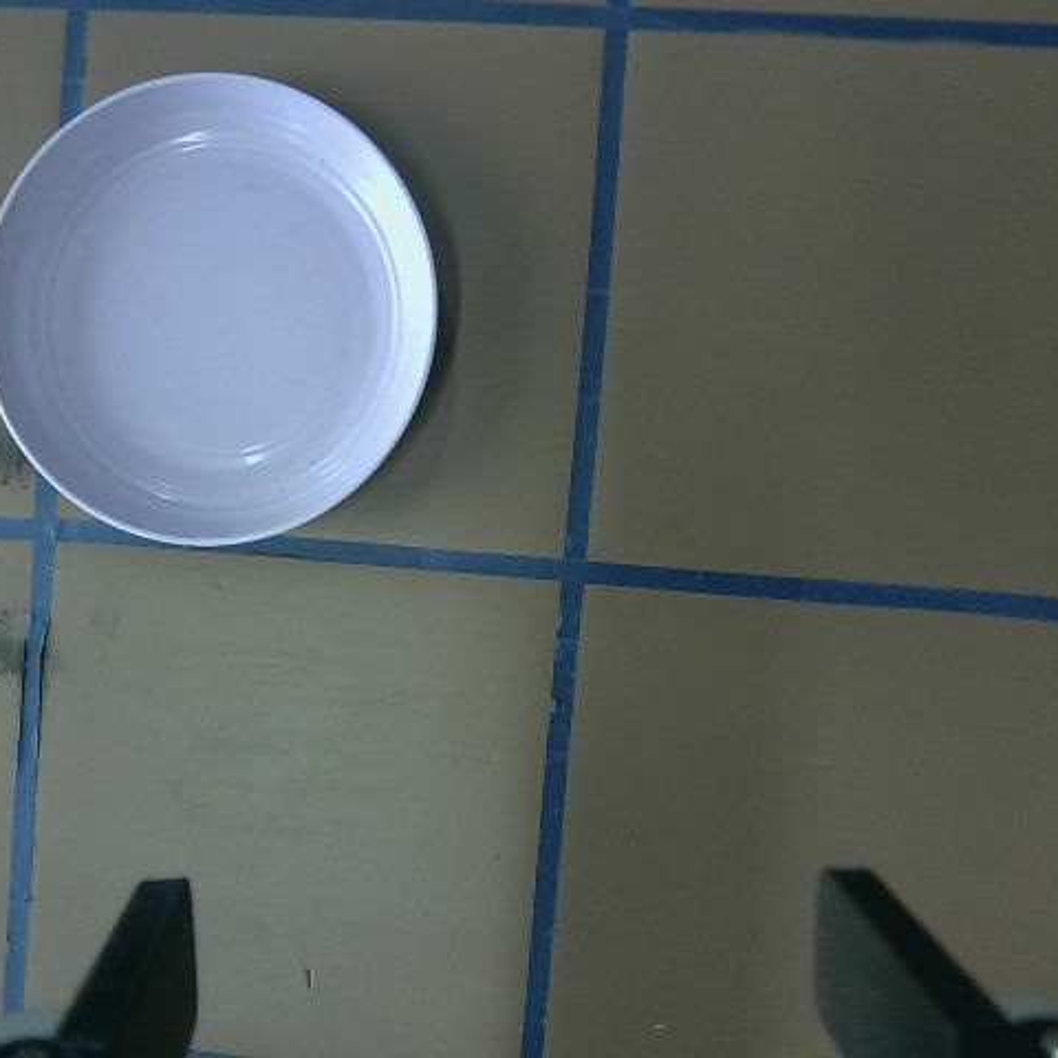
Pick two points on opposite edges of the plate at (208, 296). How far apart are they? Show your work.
Real size ≈ 19.9 cm
Edge pixels: (207, 73), (207, 545)
Apparent size = 545 − 73 = 472 px
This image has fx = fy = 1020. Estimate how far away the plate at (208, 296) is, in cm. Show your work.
Depth = focal length × real size ÷ apparent size = 1020 × 19.9 ÷ 472 = 43.0 cm
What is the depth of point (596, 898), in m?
0.449
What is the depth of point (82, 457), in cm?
45.1
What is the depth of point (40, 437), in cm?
44.4
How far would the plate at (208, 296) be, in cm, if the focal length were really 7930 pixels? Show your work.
Depth = focal length × real size ÷ apparent size = 7930 × 19.9 ÷ 472 = 334.3 cm
